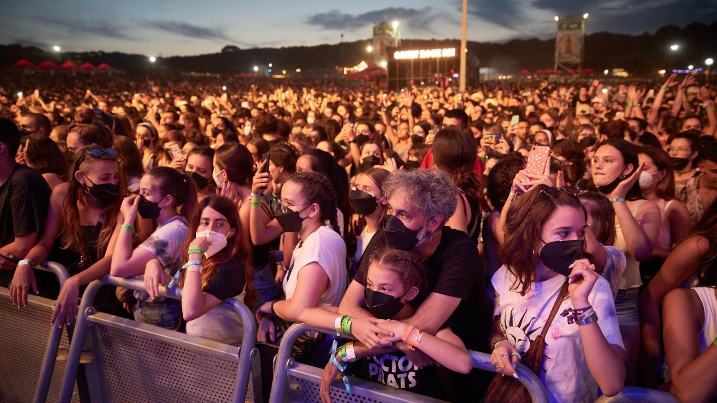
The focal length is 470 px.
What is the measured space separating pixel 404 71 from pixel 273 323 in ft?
114

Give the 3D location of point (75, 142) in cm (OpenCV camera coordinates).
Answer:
(-287, -60, 472)

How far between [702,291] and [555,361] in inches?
27.6

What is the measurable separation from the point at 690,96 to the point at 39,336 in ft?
51.7

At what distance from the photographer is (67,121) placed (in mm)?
8828

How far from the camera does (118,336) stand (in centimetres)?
261

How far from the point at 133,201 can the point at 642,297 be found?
3103 millimetres

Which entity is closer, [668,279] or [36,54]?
[668,279]

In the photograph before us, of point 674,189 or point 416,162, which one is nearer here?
point 674,189

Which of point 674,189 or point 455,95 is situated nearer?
point 674,189

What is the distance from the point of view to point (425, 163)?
4.94 m

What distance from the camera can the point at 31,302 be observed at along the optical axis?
2879mm

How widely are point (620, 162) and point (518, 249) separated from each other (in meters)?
1.79

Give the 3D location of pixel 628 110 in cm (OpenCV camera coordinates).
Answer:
(571, -192, 986)

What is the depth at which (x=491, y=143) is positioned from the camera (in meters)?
5.43

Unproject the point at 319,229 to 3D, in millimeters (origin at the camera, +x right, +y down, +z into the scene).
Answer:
(-224, 159, 2689)

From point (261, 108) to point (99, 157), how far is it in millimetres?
8942

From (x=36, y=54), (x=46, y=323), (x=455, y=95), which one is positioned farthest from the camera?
(x=36, y=54)

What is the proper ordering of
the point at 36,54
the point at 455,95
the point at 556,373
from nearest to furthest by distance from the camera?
the point at 556,373 → the point at 455,95 → the point at 36,54

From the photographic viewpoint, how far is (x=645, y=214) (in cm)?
320

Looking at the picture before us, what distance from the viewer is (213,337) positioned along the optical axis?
2.69m

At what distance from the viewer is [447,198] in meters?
2.31

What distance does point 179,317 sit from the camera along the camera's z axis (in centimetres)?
290
